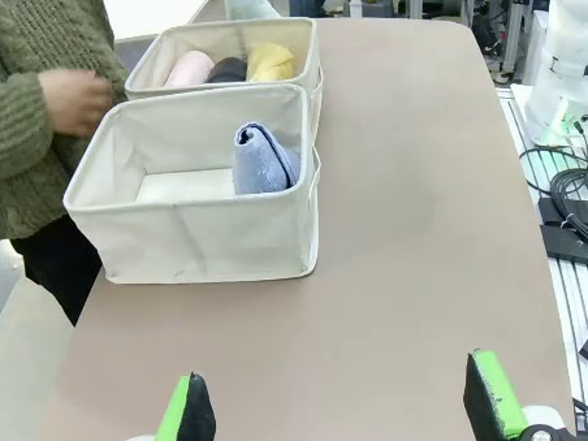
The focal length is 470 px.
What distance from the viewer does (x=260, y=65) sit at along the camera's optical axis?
783mm

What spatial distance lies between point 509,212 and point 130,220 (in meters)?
0.50

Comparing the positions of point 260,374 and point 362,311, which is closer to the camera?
point 260,374

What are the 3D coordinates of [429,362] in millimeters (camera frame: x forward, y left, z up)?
(486, -149, -154)

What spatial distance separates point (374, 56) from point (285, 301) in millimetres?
598

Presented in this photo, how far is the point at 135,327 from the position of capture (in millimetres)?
547

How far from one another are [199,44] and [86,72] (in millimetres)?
307

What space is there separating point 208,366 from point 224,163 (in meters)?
0.33

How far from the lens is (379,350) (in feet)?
1.65

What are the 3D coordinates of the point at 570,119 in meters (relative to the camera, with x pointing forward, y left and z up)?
(0.908, -0.612, 0.230)

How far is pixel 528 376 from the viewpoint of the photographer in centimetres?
45.8

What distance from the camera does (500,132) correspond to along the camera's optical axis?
0.74m

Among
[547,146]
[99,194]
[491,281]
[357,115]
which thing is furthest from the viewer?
[547,146]

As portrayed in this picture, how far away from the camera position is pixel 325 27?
3.416 ft

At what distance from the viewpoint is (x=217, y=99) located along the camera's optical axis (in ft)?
2.10

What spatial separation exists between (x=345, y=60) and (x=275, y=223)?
0.54 metres

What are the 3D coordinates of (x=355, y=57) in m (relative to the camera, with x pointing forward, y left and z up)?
(0.929, -0.127, 0.335)

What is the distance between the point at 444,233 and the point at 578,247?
0.32 meters

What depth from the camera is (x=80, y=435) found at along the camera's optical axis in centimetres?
45.2

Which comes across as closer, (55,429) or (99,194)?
(55,429)

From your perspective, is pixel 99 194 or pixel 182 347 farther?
pixel 99 194

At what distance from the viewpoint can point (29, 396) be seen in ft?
4.65

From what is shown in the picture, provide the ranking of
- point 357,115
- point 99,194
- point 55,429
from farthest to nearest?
point 357,115 > point 99,194 > point 55,429
